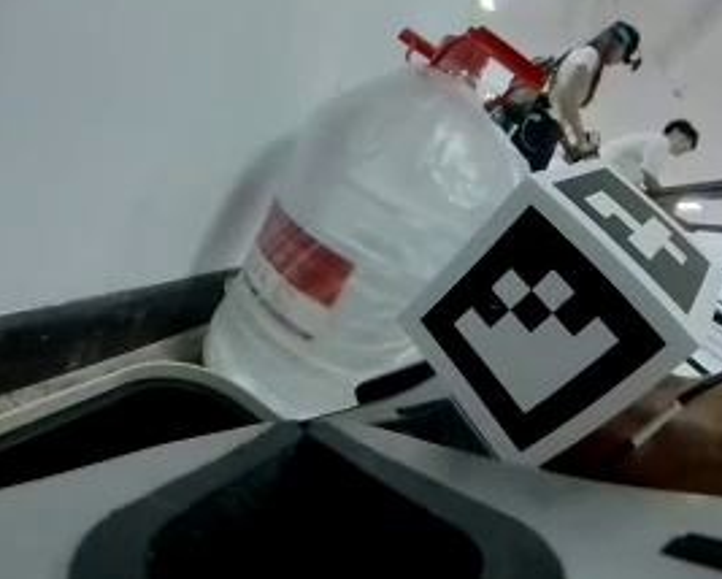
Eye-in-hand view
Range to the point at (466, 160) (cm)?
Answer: 38.7cm
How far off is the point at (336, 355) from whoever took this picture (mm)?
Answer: 427mm
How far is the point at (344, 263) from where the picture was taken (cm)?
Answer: 39.6cm
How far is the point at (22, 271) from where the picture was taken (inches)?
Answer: 10.5in
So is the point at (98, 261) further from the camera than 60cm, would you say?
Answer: no
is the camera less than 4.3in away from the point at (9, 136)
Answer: no
